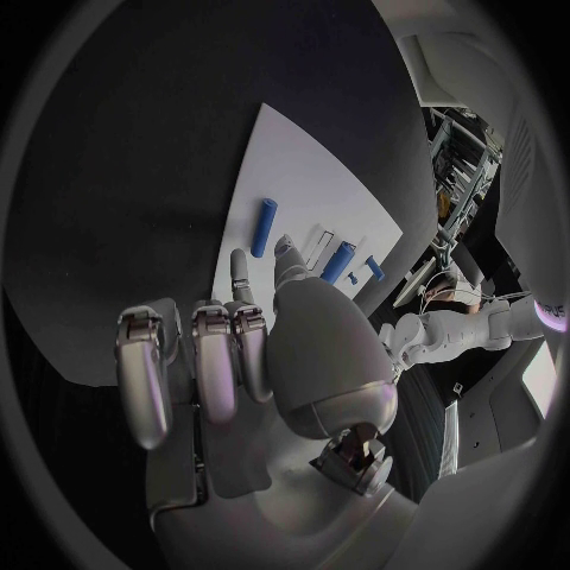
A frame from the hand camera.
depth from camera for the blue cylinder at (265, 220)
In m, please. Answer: 0.147 m
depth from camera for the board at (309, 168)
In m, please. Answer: 0.145 m
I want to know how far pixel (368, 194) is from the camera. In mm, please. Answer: 202 mm
